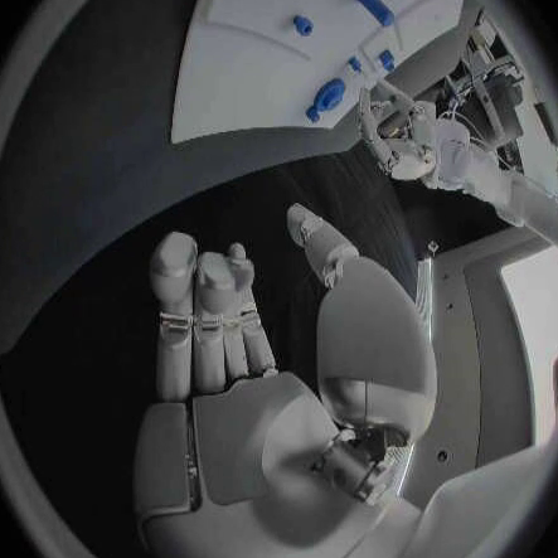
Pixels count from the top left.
> Compared with the spot at (243, 92), is the spot at (292, 131) farther from the camera?
Yes
> Compared with the spot at (302, 131), is the spot at (222, 144) farther from the camera?
No
> Compared with the spot at (165, 110), is the spot at (301, 137) farther from the camera?
Yes
> Please report the distance between the lens and the spot at (168, 193). A rough figure will do. Use a full sentence.
The distance between the lens and the spot at (168, 193) is 22 centimeters.
> how far the spot at (165, 110) from the spot at (222, 144)
A rough figure will do. Use a full sentence.
Measured point to point, the spot at (165, 110) and the spot at (222, 144) are 11 centimeters apart.
> how far between the spot at (168, 193) and the spot at (302, 131)
A rough figure will do. Use a full sentence.
The segment joining the spot at (168, 193) and the spot at (302, 131) has a length of 30 centimeters.
